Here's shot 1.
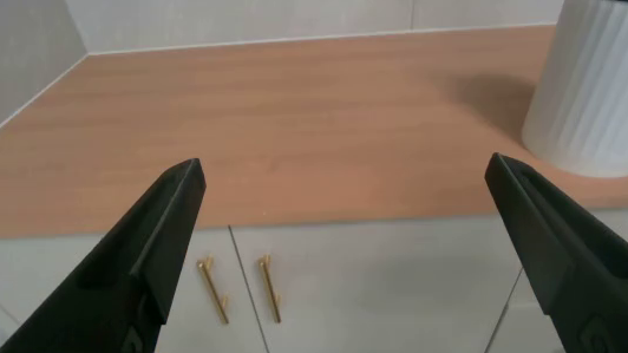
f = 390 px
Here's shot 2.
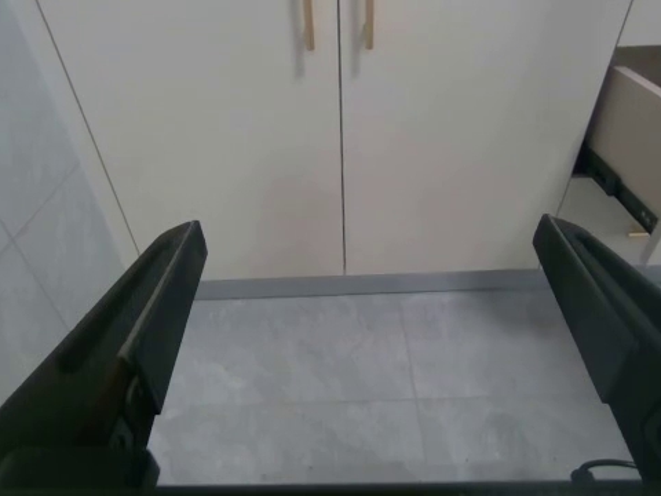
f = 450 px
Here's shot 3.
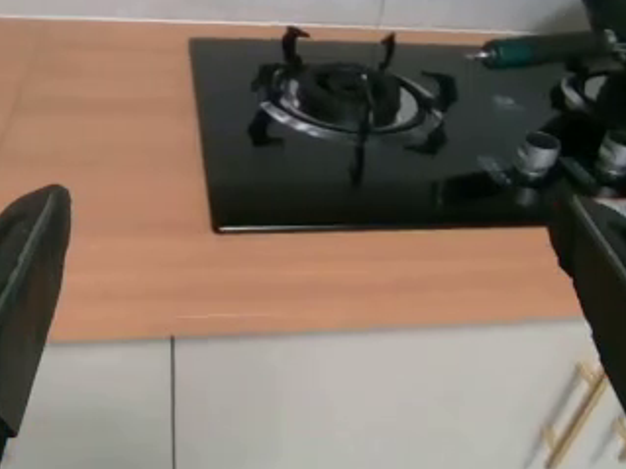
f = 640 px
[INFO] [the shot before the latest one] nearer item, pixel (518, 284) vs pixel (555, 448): Pixel (555, 448)
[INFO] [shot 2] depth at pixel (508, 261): 91.5 cm
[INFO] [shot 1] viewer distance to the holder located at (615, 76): 38.0 cm
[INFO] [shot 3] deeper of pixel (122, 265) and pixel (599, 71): Pixel (599, 71)
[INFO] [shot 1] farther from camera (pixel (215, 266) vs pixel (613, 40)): Pixel (215, 266)
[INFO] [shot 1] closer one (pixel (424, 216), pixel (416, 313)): Pixel (424, 216)
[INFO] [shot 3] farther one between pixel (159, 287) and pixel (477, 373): Pixel (477, 373)
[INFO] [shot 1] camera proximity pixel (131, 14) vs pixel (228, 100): Pixel (228, 100)
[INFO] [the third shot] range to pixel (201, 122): 62.2 cm
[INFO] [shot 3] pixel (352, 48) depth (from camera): 82.1 cm
